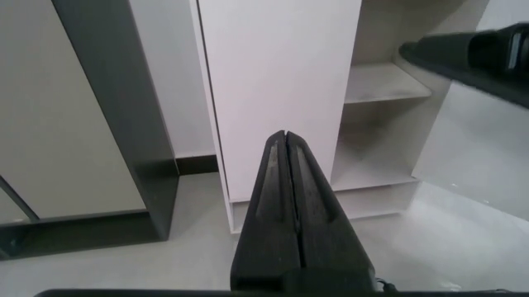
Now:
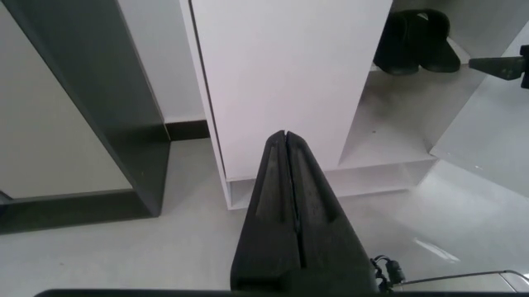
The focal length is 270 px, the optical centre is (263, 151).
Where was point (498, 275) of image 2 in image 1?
out of view
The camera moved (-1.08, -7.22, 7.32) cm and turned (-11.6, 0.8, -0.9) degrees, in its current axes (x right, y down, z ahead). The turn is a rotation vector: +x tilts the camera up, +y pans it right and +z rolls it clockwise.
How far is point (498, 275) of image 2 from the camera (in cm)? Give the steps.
In image 1: out of view, so can't triangulate
Estimated depth ≈ 57.3 cm
